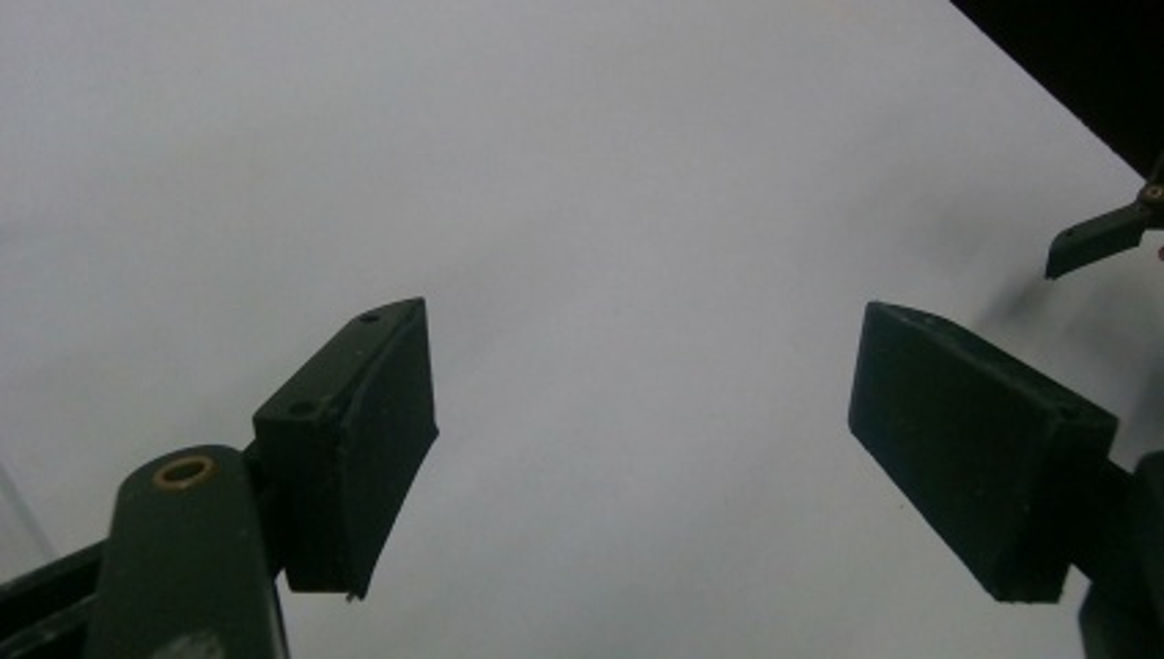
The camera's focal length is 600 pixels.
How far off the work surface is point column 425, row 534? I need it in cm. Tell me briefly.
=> Measured up from the work surface, point column 425, row 534 is at 0.0 cm.
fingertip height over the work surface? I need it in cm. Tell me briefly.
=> The tool tip's height over the work surface is 10.5 cm.
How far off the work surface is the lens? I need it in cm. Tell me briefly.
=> The lens's height over the work surface is 20.0 cm.
